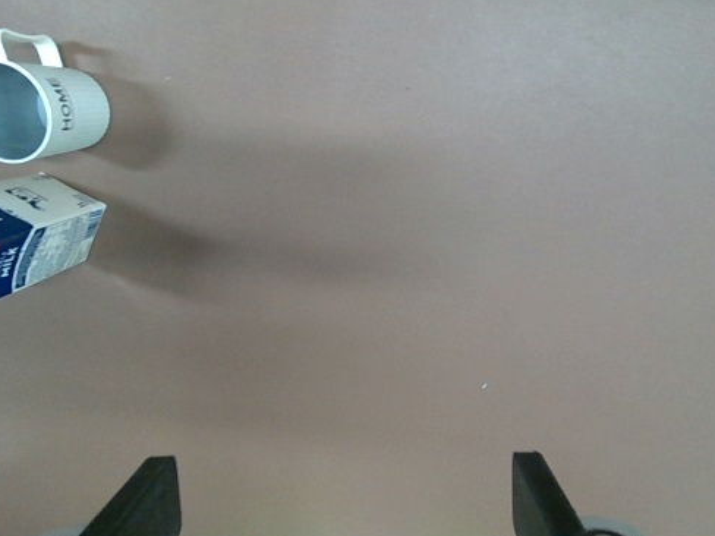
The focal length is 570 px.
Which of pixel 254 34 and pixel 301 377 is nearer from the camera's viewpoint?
pixel 254 34

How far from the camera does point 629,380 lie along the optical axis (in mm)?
570

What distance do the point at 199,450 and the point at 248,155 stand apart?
0.35m

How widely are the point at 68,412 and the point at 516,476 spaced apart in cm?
66.4

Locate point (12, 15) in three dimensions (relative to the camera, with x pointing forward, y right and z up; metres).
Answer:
(0.545, -0.327, 0.240)

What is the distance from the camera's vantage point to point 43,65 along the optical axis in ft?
1.77

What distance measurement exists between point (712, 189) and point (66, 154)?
628 millimetres

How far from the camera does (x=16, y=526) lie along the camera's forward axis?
742 millimetres

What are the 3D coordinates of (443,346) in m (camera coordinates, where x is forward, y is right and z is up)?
(0.588, 0.089, -0.081)

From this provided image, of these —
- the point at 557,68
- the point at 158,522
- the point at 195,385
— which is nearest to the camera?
the point at 158,522

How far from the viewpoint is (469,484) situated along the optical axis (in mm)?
633

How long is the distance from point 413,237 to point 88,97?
328mm

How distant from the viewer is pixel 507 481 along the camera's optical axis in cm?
62.6

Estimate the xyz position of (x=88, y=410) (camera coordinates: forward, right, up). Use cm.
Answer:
(67.3, -31.1, -16.5)

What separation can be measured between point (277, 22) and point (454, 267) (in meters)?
0.28

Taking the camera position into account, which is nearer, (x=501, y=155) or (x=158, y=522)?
(x=158, y=522)

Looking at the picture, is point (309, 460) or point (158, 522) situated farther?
point (309, 460)

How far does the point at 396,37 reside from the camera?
50.3 centimetres

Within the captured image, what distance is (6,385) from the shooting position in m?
0.68

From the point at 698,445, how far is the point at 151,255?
60.9 cm

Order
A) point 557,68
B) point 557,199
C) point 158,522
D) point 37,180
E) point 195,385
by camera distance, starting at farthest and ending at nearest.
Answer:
point 195,385, point 37,180, point 557,199, point 557,68, point 158,522

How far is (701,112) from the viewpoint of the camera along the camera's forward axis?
0.48m

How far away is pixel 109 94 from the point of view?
555mm
